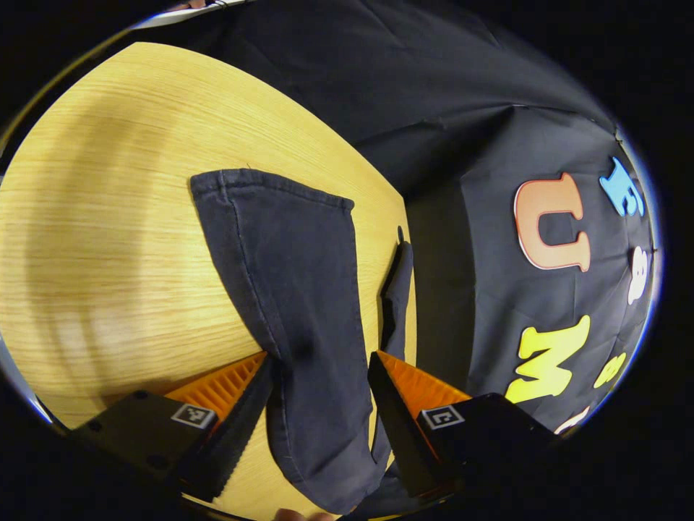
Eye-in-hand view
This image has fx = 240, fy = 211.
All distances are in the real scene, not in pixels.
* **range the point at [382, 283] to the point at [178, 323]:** 30 cm
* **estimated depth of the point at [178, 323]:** 9 cm
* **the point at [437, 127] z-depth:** 56 cm
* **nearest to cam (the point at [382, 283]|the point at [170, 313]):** the point at [170, 313]
